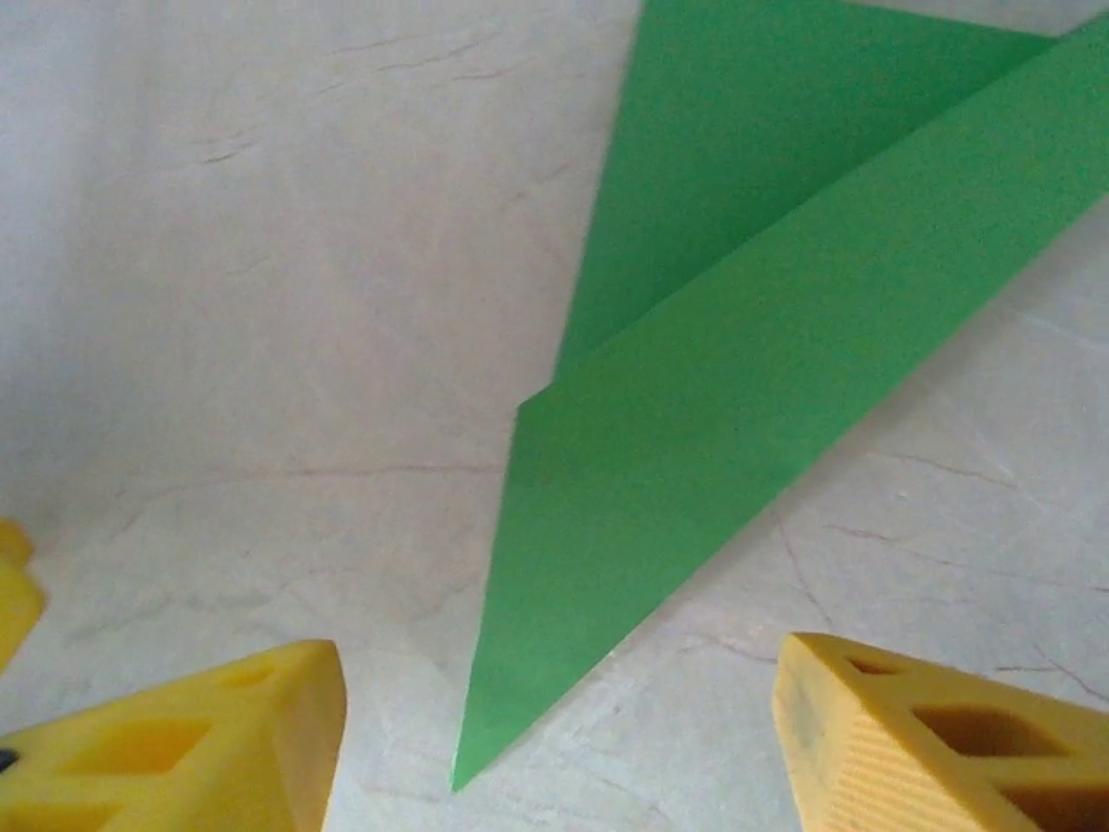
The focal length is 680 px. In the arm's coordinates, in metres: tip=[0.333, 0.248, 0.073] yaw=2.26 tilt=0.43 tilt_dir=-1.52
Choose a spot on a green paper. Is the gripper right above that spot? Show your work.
Green paper: pixel (667, 432)
Where the gripper would land: (650, 527)
Gap right in the image ≈ 0.004 m
Gap up in the image ≈ 0.022 m
Image right, in the arm's axes = (cos(yaw), sin(yaw)) = (cos(2.26), sin(2.26)) = (-0.636, 0.772)
Image up, in the arm's axes = (-sin(yaw), cos(yaw)) = (-0.772, -0.636)
Move = gap right × image right + gap up × image up = 0.004 × (-0.636, 0.772) + 0.022 × (-0.772, -0.636) = (-0.020, -0.011) m
Goal = tip + move = (0.333, 0.248) + (-0.020, -0.011) = (0.313, 0.237) m
Distance to move = √((-0.020)² + (-0.011)²) = 0.023 m
Lined up (within 0.02 m)? 0.023 ≥ 0.02, so no
